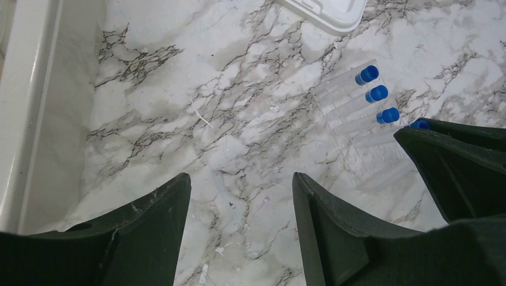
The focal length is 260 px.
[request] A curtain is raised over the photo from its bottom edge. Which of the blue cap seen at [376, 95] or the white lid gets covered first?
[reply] the blue cap
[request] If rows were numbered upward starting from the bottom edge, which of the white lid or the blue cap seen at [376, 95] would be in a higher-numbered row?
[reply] the white lid
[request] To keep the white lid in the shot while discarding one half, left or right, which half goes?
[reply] left
